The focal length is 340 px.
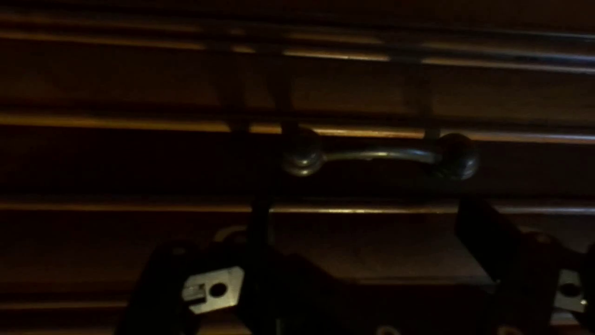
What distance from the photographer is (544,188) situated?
18.4cm

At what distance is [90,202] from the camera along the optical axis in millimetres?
161

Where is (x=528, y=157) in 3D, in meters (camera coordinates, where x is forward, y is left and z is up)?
(0.181, -0.122, 0.006)

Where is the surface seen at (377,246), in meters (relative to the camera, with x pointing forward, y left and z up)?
(0.176, -0.040, -0.040)

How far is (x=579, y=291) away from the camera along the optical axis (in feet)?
0.368

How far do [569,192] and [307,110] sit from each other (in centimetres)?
15.0

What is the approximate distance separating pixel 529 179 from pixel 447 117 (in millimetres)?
58

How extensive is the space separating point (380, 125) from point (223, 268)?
103mm

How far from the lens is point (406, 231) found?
0.176m

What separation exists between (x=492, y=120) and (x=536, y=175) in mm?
40

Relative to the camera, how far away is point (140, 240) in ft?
0.537

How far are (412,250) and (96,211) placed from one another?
0.157m

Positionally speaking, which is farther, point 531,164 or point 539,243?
point 531,164

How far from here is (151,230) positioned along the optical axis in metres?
0.164

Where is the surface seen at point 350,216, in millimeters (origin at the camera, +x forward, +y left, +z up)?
(173, -26, -24)

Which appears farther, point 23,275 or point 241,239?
point 23,275

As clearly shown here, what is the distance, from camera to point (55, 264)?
16.1 centimetres

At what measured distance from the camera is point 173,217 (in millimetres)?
164

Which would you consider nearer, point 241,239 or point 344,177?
point 241,239

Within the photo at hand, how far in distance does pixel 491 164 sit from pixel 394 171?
5.2 cm

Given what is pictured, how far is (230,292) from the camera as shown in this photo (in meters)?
0.117
